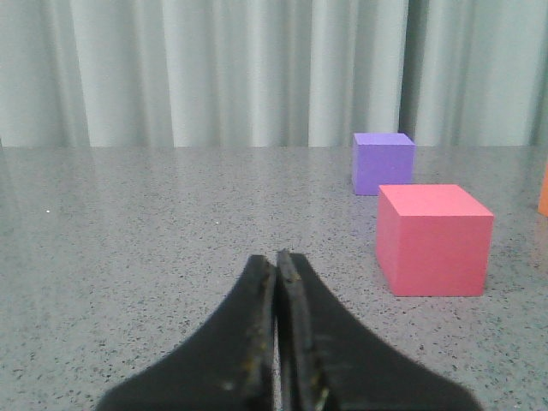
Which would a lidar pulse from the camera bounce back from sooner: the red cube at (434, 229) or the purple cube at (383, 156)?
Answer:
The red cube.
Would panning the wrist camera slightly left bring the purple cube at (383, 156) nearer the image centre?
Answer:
No.
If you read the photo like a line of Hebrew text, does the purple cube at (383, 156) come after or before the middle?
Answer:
Before.
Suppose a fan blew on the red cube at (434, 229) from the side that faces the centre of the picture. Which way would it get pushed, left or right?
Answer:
Right.
